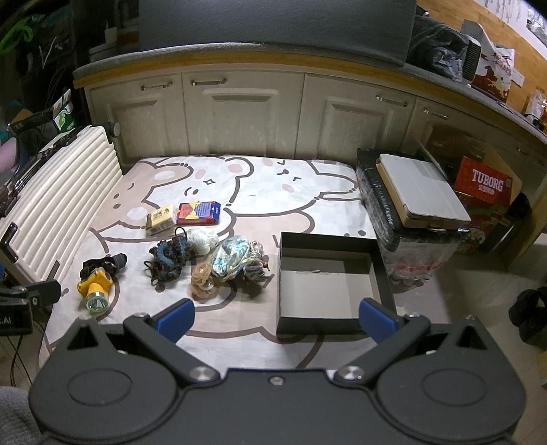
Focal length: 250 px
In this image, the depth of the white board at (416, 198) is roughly 510 millimeters.
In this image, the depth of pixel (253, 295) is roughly 460 millimeters.
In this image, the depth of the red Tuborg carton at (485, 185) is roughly 572 millimeters.
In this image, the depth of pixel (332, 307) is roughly 454 millimeters.
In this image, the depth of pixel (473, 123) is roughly 616 millimeters.
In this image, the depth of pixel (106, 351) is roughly 56 millimeters.
